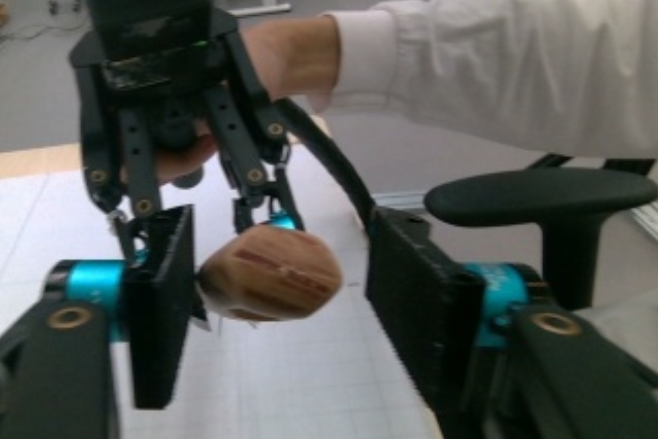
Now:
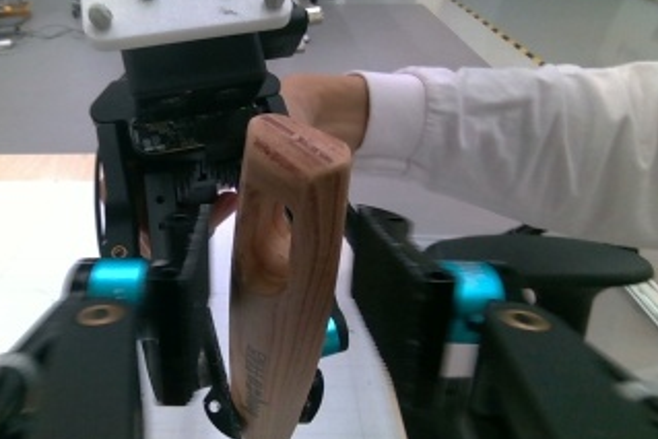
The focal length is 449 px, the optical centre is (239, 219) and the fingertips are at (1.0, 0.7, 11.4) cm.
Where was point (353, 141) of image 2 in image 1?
[328, 80]
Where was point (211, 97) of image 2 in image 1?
[167, 29]
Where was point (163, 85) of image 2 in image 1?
[123, 18]
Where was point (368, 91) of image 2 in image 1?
[337, 29]
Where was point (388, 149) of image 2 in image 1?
[365, 84]
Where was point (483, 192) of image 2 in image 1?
[466, 118]
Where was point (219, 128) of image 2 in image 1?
[182, 63]
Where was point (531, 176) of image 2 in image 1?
[512, 96]
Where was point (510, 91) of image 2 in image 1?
[482, 13]
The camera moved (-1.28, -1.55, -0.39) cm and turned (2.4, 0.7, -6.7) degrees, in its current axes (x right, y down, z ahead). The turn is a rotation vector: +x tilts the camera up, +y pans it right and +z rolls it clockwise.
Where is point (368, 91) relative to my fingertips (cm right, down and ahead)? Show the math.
Match in image 1: (337, 29)
Lens distortion: small
With the camera's turn undone = (337, 29) rotated by (-2.4, -0.7, 6.7) degrees = (350, 63)
Shift in y = 63 - 91 = -28 px
Pixels from centre = 63 - 219 = -156 px
Depth = (focal length * move down - pixels from centre * move ahead) / shift = (449 * (-1.55) - (-156) * (-0.39)) / (-28) = (-695.95 - 60.84) / (-28) = -756.79 / (-28) = 27.0 cm
Right of the camera = (x - centre x) * depth / focal length = (368 - 239) * 27.0 / 449 = 7.8 cm
Down from the camera = (y - centre y) * depth / focal length = (91 - 219) * 27.0 / 449 = -7.7 cm
Offset = (right, down, depth) - fingertips = (7.8, -7.7, 27.0) - (1.0, 0.7, 11.4) = (6.8, -8.4, 15.6) cm
Would closing now pinch that exact spot? no
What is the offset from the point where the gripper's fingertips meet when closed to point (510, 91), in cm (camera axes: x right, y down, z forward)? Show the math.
Match in image 1: (482, 13)
Lens distortion: small
With the camera's turn undone = (482, 13) rotated by (-2.4, -0.7, 6.7) degrees = (492, 65)
Shift in y = 65 - 91 = -26 px
Pixels from centre = 65 - 219 = -154 px
Depth = (focal length * move down - pixels from centre * move ahead) / shift = (449 * (-1.55) - (-154) * (-0.39)) / (-26) = (-695.95 - 60.06) / (-26) = -756.01 / (-26) = 29.1 cm
Right of the camera ≈ 17.7 cm
Down from the camera ≈ -8.4 cm
Offset = (right, down, depth) - fingertips = (17.7, -8.4, 29.1) - (1.0, 0.7, 11.4) = (16.7, -9.1, 17.7) cm
Would closing now pinch that exact spot? no
